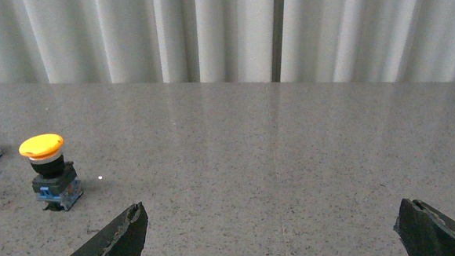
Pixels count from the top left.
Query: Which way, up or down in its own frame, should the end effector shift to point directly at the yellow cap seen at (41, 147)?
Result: Down
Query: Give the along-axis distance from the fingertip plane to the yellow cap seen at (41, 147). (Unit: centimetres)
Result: 18.3 cm
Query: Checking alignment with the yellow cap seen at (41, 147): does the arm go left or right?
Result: Left
